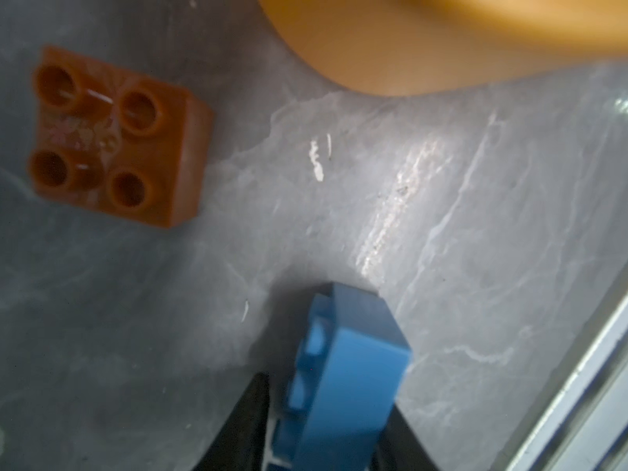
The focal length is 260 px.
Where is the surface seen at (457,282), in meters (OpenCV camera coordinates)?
(0.053, 0.016, 0.095)

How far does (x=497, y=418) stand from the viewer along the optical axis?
10.7 cm

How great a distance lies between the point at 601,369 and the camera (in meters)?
0.106

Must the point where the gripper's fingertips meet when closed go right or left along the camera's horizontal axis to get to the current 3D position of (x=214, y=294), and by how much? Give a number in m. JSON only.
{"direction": "left", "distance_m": 0.034}

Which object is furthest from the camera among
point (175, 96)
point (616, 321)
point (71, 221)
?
point (616, 321)

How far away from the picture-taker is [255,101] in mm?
79

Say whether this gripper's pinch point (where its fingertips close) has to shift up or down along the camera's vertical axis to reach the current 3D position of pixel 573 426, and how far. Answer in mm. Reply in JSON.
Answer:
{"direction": "down", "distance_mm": 26}

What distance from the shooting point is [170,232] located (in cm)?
8.5

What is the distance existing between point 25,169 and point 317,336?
0.096 metres

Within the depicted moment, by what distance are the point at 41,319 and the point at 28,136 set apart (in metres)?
0.054

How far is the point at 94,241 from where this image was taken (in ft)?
0.275

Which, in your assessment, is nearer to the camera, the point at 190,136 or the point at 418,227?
the point at 190,136

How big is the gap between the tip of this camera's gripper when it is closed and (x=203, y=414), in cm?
4.3

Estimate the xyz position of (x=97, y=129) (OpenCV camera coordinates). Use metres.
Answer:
(-0.050, -0.023, 0.062)

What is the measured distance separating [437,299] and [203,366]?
0.087 metres

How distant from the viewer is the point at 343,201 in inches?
3.42

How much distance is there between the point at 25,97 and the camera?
7.5 centimetres

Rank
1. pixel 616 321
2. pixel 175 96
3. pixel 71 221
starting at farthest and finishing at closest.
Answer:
pixel 616 321, pixel 71 221, pixel 175 96

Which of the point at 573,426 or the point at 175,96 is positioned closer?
the point at 175,96

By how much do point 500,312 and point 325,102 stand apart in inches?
3.77

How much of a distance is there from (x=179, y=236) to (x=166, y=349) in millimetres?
38

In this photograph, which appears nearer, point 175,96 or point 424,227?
point 175,96

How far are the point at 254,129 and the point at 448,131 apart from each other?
0.062m

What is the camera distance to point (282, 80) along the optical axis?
0.079 metres

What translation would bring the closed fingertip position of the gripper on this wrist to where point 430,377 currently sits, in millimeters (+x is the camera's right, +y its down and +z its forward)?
(44, 0, 7)

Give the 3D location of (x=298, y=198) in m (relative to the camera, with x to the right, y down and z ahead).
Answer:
(-0.005, -0.011, 0.086)

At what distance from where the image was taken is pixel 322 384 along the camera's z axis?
65mm
